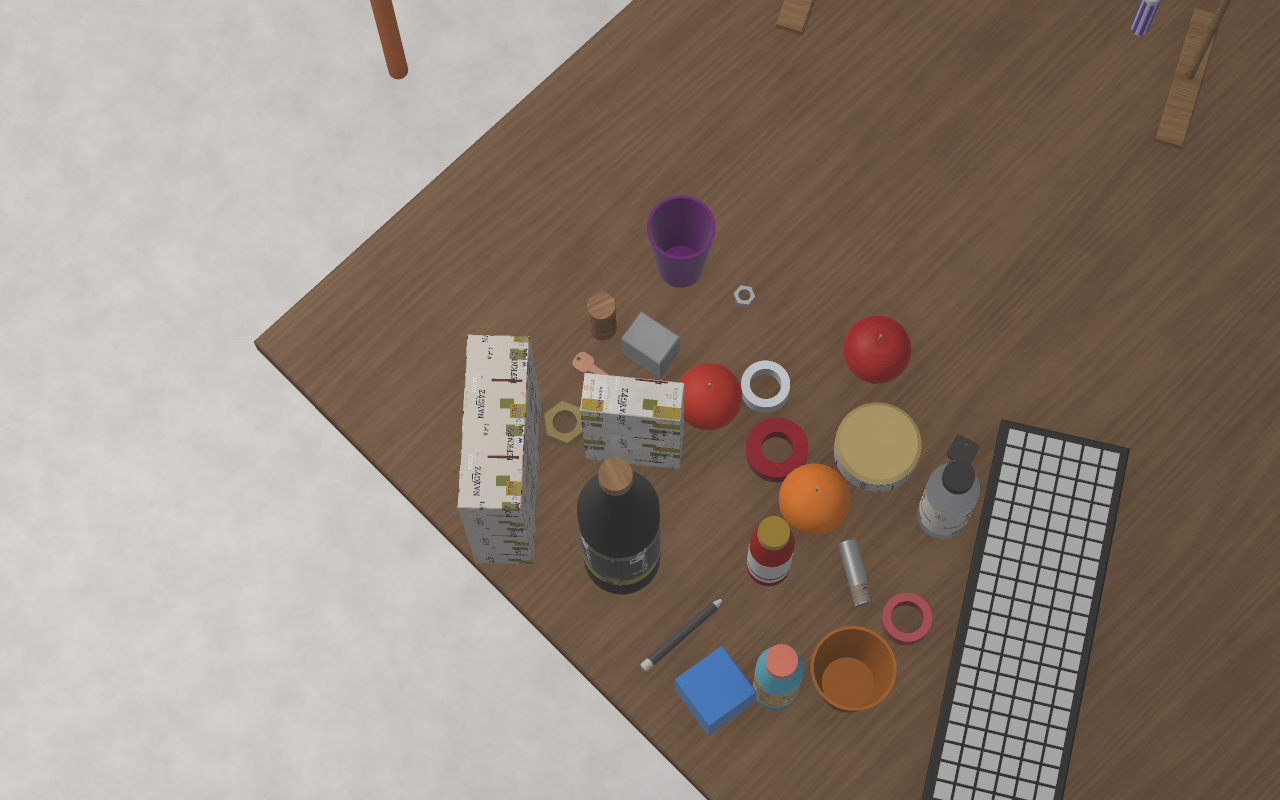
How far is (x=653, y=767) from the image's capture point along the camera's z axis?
9.979 ft

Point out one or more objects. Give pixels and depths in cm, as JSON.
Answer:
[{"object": "can", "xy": [877, 447], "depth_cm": 233.6}, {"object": "battery", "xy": [855, 573], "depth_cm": 231.4}]

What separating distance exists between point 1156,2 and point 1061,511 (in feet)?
1.69

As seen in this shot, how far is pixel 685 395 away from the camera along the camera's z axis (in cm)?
233.5

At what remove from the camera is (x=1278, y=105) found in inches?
97.63

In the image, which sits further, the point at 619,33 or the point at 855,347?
the point at 619,33

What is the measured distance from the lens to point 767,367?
2.38 meters

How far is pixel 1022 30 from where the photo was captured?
251.0cm

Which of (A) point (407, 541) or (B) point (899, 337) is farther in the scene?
(A) point (407, 541)

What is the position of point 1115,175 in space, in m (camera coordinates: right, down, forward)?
(0.494, -0.233, 2.458)

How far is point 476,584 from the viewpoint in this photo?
10.228 ft

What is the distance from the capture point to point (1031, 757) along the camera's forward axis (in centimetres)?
225.9

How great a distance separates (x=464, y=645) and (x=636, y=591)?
80.7 centimetres

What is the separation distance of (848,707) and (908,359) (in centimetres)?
36.5

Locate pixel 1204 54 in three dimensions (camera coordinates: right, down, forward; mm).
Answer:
(578, -354, 2423)

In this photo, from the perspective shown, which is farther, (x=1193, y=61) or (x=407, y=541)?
(x=407, y=541)

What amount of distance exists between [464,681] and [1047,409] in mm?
1010

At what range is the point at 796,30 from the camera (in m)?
2.50
